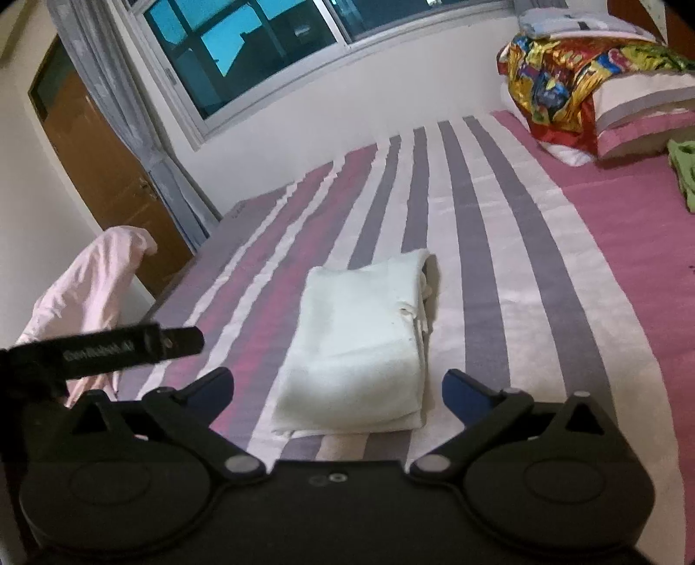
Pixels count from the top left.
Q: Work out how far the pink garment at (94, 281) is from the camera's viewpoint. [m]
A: It's 0.754 meters away.
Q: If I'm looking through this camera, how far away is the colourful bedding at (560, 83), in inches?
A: Roughly 17.1 inches from the viewpoint.
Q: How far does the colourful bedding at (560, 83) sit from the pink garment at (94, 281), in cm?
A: 128.1 centimeters or so.
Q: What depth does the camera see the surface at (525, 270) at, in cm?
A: I'd say 38.0 centimeters.
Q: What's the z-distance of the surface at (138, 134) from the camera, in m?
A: It's roughly 1.219 meters from the lens.
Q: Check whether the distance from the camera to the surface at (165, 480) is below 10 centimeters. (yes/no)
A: yes
